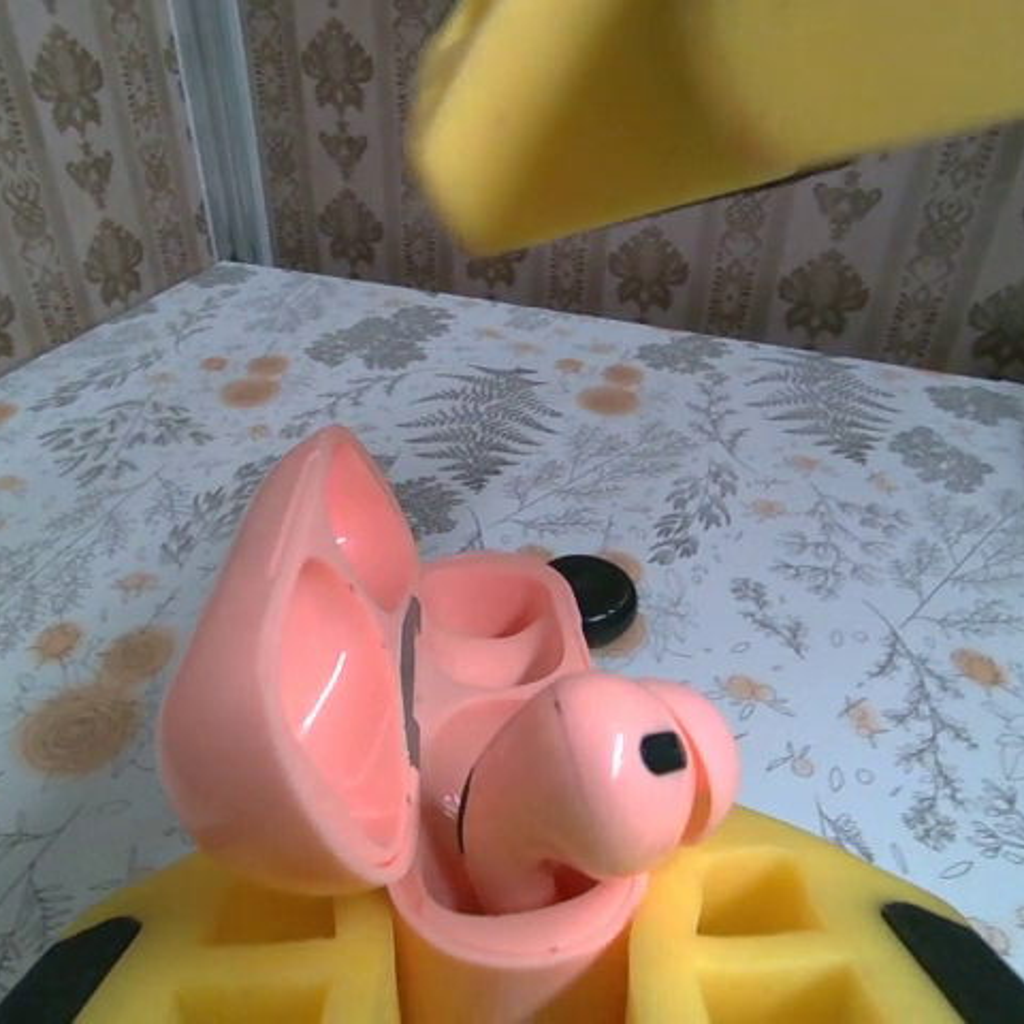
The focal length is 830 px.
(1) If the pink earbud at (604,773) and the hinged lid swapped places, would the pink earbud at (604,773) end up farther left in the picture?
Solution: Yes
(2) Pushing the hinged lid rightward: does that bring it nearer the image centre?
Solution: Yes
